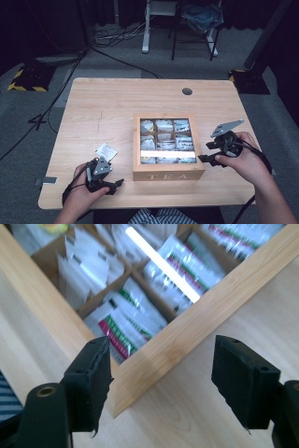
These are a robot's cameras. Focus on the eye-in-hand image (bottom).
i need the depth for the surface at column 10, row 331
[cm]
23.2cm
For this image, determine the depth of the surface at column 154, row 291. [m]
0.162m
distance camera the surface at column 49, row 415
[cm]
5.6cm
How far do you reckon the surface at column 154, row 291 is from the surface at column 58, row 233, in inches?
4.6in
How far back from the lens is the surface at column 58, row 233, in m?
0.194m
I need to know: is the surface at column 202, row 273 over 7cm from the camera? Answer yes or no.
Yes
